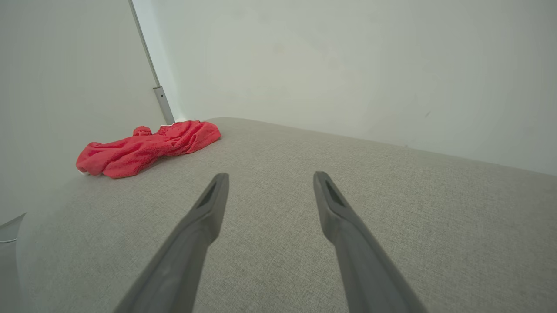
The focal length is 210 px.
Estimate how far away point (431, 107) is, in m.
0.457
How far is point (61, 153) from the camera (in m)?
0.818
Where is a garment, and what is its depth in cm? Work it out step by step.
Pixel: (143, 148)
Edge pixels: (79, 170), (214, 125)
Apparent span = sqrt((214 - 79)^2 + (170 - 125)^2) = 142 px
True span ≈ 24.4 cm
Depth = focal length * true span / apparent span = 210 * 24.4 / 142 = 36.1 cm
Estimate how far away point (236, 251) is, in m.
0.195
